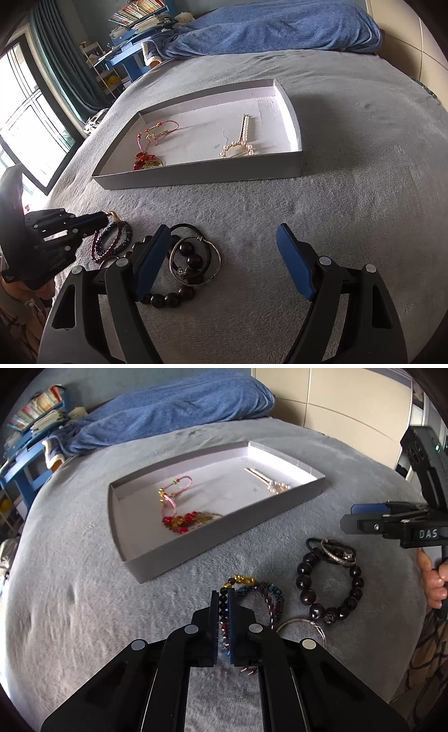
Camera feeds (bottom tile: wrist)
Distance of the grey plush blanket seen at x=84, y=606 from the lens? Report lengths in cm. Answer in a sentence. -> The grey plush blanket seen at x=84, y=606 sits about 13.0 centimetres away.
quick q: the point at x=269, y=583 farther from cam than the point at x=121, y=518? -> no
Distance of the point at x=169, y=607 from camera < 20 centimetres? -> yes
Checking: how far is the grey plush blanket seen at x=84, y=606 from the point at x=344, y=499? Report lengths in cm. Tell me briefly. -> Estimated: 40.1 centimetres.
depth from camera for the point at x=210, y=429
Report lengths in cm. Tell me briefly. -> Maybe 55.6 centimetres.
